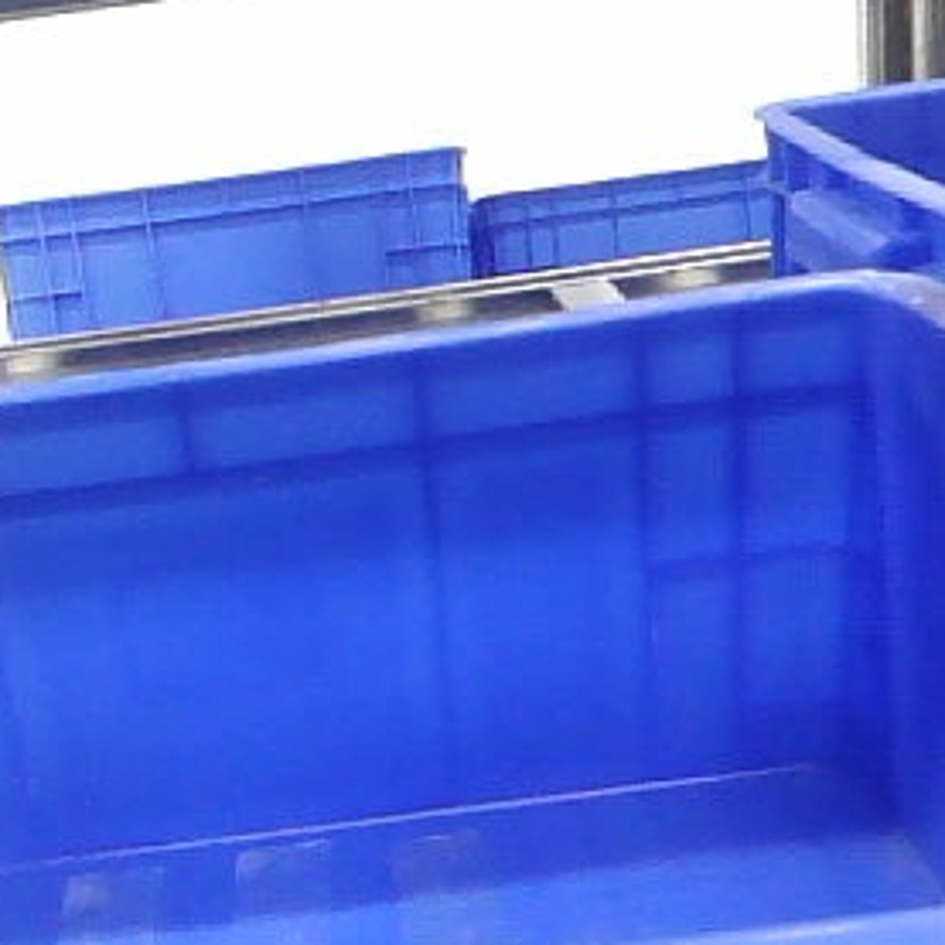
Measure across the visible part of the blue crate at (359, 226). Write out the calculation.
Actual size ~ 41.8 cm
Edges: (1, 274), (465, 214)
Apparent size = sqrt((465 - 1)**2 + (274 - 214)**2) = 468 px
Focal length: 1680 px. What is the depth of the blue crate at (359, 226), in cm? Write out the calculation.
Distance = focal length * actual size / apparent size = 1680 * 41.8 / 468 = 150.1 cm
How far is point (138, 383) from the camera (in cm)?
48.7
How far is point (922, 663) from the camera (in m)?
0.481
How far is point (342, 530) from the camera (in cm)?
50.7
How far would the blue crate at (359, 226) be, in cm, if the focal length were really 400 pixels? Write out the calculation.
Distance = focal length * actual size / apparent size = 400 * 41.8 / 468 = 35.7 cm
